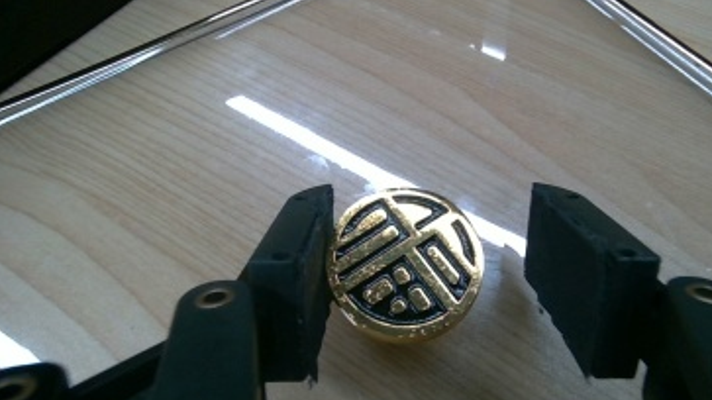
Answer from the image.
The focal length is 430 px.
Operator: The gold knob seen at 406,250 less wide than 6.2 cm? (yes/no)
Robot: Yes.
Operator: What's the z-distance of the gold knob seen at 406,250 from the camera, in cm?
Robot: Roughly 7.6 cm.
